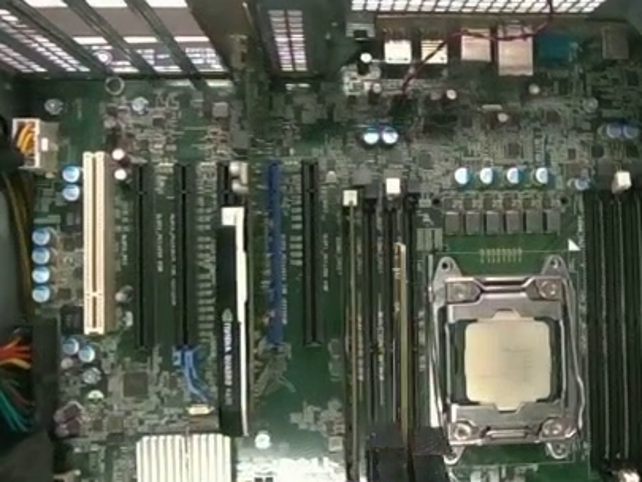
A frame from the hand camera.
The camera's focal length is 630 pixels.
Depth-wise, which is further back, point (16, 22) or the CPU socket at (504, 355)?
The CPU socket at (504, 355).
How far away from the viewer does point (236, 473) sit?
31.5 cm.
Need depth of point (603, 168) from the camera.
31.1 cm.
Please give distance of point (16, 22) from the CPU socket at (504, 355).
25.6 cm.
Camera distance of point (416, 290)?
31.4 cm.
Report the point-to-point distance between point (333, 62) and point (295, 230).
8.6 cm.
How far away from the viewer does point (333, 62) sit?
31.3 cm.
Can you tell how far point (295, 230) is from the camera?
31.4 cm.
